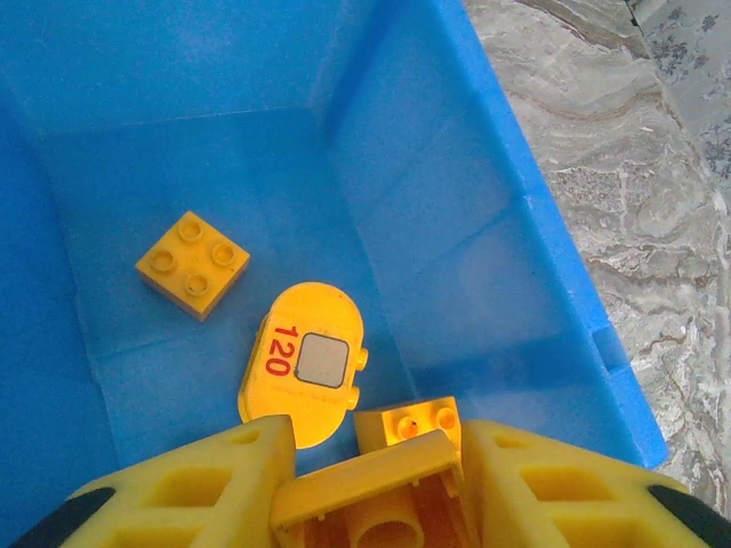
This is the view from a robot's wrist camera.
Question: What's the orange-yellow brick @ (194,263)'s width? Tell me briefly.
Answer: The span of the orange-yellow brick @ (194,263) from edge to edge is 3.3 centimeters.

